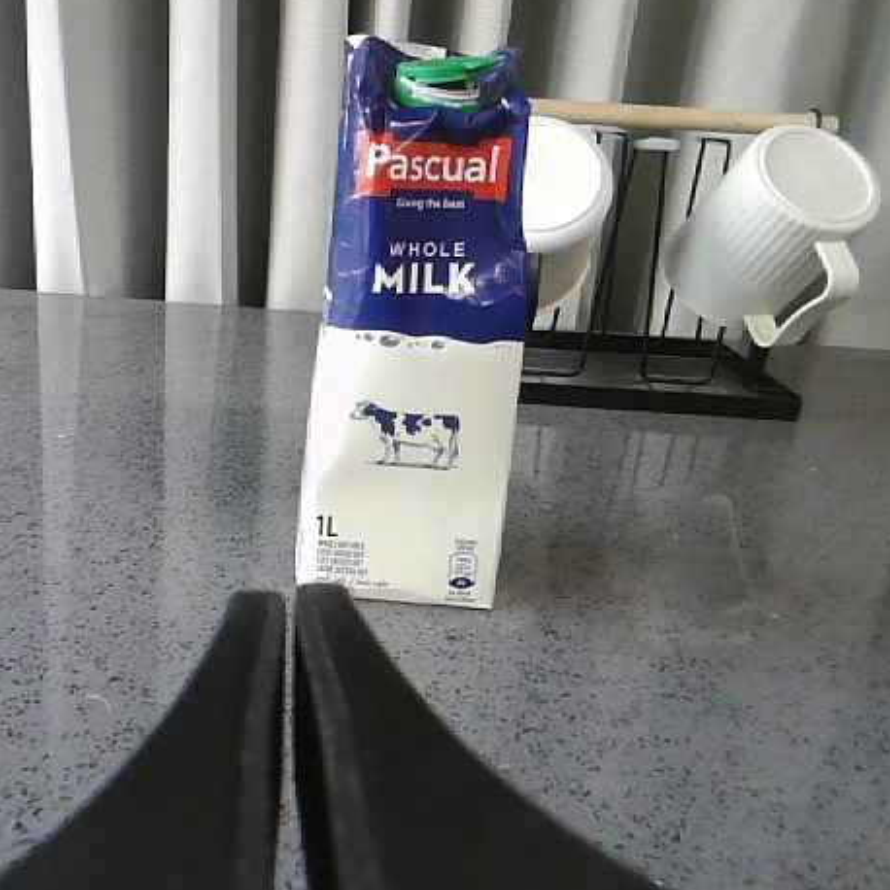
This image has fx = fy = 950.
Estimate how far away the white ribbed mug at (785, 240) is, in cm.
52.8
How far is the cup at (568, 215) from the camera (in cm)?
55.0
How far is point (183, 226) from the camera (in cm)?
76.6
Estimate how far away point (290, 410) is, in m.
0.559
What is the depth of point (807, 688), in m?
0.331
